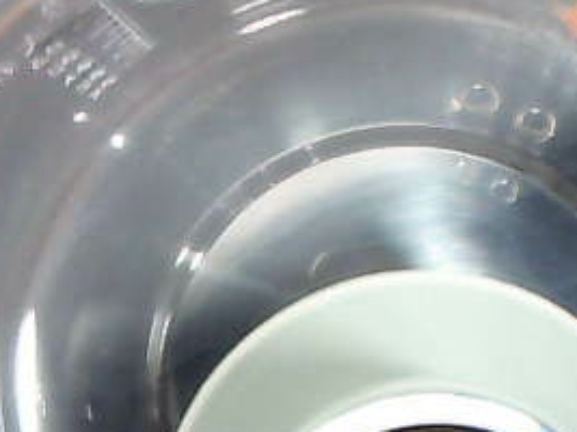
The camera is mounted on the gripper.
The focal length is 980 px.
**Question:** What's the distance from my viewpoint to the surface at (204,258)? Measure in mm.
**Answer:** 260 millimeters, roughly.

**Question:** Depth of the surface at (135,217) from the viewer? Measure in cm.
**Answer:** It's 24 centimeters away.

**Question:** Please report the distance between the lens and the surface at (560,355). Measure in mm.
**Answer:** Roughly 125 millimeters.

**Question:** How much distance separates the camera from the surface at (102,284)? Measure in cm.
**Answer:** Roughly 25 centimeters.

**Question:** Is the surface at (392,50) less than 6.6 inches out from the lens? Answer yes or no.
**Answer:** no

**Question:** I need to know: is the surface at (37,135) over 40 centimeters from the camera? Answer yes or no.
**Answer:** no

